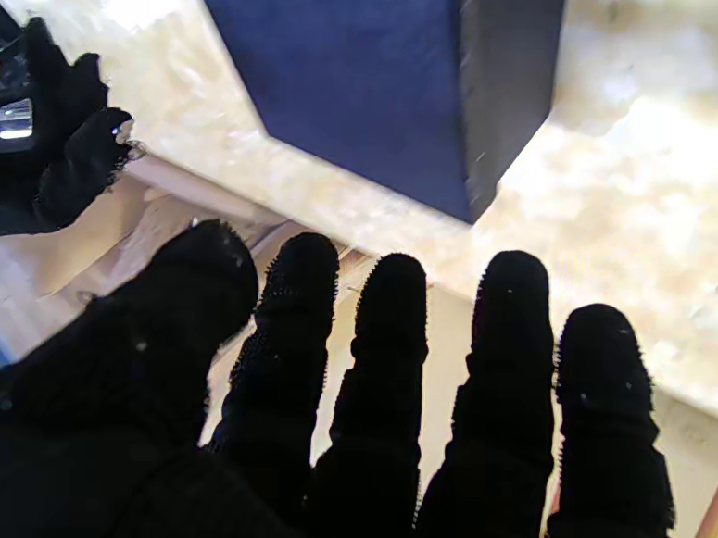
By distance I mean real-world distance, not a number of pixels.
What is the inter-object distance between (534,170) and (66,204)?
24.0 centimetres

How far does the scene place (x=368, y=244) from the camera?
0.495 meters

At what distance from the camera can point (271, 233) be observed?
2.001 feet

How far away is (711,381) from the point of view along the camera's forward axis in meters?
0.323

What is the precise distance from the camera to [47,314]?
560 millimetres

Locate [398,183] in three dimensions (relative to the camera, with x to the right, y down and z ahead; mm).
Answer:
(18, -39, 231)

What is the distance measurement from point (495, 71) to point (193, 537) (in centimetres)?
17.4

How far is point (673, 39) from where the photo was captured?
0.620ft

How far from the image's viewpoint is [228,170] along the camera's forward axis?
0.593 meters

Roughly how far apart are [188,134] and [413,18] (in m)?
0.486

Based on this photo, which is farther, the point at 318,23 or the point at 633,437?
the point at 318,23

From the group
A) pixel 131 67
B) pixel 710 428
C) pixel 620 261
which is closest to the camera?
pixel 620 261

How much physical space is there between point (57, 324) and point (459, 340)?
0.436 meters

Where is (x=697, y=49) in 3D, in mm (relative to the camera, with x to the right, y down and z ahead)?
(120, -78, 186)

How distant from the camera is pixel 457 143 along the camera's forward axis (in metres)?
0.188

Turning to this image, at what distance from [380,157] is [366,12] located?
68mm

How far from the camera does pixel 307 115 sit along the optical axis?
237 mm

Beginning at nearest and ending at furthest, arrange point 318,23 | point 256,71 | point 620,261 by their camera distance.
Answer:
1. point 318,23
2. point 256,71
3. point 620,261

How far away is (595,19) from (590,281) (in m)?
0.169

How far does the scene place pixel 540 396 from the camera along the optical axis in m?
0.126

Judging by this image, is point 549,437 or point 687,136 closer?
point 549,437

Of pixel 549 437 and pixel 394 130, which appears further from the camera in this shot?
pixel 394 130

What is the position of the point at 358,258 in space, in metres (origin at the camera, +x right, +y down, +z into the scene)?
(-0.002, -0.011, 0.528)
